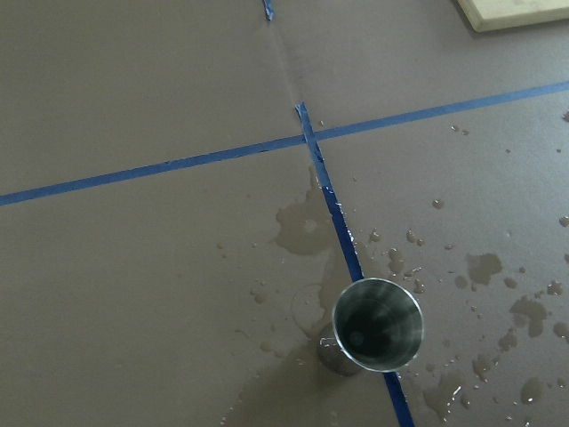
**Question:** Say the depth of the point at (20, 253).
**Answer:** ~34.5 cm

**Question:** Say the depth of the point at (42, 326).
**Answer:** ~32.3 cm

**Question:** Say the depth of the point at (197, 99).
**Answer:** ~40.9 cm

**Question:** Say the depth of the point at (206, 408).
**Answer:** ~30.2 cm

